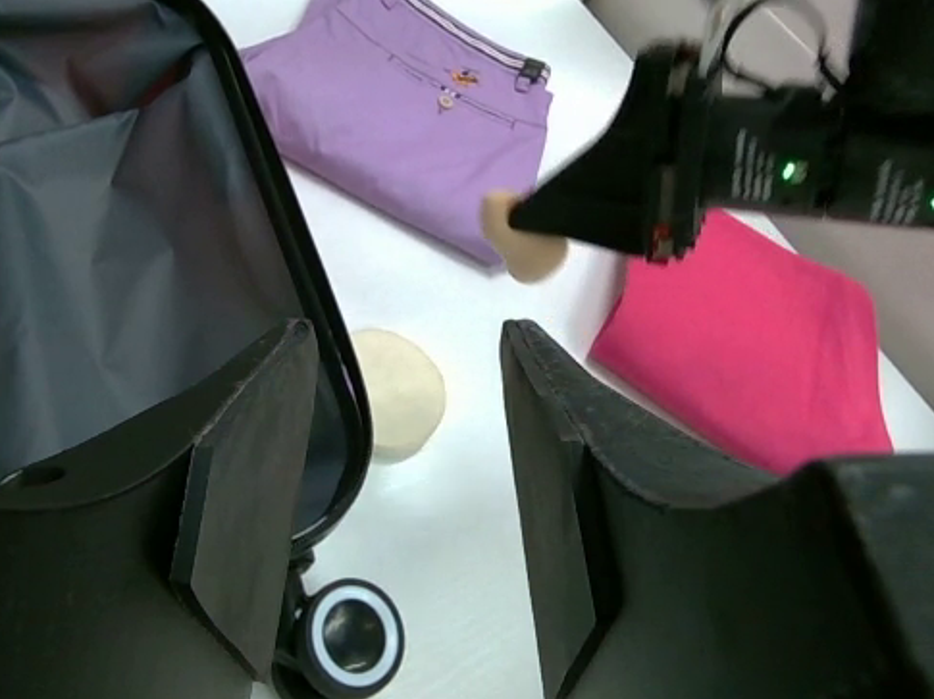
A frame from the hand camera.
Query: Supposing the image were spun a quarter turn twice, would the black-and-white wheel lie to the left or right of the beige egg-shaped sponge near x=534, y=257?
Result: Right
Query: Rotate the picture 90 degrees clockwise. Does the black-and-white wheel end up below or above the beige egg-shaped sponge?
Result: Above
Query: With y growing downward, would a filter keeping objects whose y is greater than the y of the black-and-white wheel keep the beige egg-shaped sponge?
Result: No
